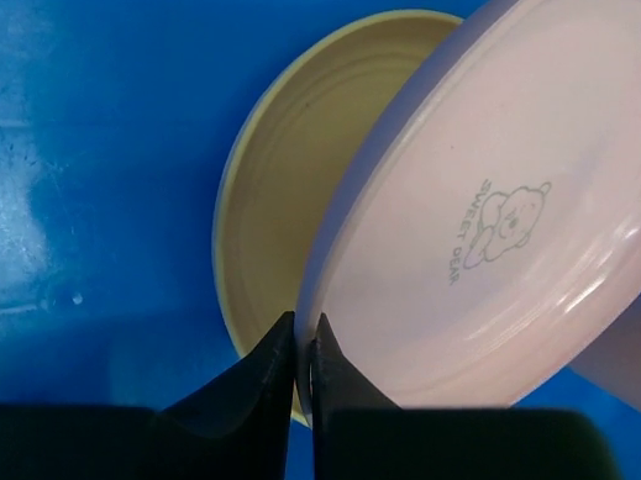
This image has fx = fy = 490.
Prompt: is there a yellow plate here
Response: Yep.

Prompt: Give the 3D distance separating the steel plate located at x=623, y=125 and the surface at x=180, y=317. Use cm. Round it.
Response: Not found.

